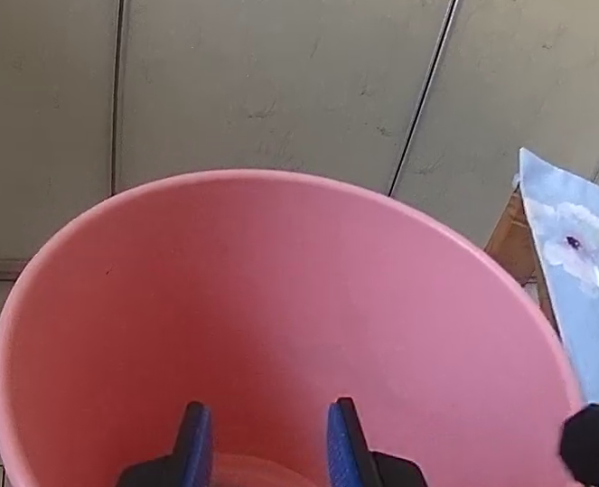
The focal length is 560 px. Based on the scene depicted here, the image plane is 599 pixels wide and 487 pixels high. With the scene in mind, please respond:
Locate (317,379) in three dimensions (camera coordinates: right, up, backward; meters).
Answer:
(0.011, -0.083, -0.335)

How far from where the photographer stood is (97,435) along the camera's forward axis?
0.25 m

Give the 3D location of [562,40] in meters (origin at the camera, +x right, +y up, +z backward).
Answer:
(0.378, 0.296, -0.702)

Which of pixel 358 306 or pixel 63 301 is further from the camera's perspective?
pixel 358 306

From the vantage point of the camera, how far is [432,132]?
76.7 cm

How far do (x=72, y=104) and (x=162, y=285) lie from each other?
1.467 feet

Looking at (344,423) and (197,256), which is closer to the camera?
(344,423)

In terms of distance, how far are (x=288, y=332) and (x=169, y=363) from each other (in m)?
0.07

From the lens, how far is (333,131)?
73.3cm

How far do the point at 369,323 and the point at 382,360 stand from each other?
0.02 meters

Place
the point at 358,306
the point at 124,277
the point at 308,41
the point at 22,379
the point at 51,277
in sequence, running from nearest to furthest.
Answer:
1. the point at 22,379
2. the point at 51,277
3. the point at 124,277
4. the point at 358,306
5. the point at 308,41

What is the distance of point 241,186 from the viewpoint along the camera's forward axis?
272 mm

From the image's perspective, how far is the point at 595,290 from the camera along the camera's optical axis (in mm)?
273

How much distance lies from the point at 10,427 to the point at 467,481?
204 millimetres

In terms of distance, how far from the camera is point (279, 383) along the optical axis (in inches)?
13.39

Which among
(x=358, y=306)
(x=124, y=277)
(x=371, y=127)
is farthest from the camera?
(x=371, y=127)

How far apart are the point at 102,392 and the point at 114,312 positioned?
0.04 m

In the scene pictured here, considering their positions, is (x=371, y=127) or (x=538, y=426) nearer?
(x=538, y=426)

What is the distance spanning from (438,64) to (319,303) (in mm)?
503

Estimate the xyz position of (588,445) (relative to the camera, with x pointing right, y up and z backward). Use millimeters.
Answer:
(64, -43, -105)

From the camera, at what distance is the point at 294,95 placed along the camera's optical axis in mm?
684

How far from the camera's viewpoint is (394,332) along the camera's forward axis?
297mm

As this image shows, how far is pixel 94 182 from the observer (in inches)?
27.50
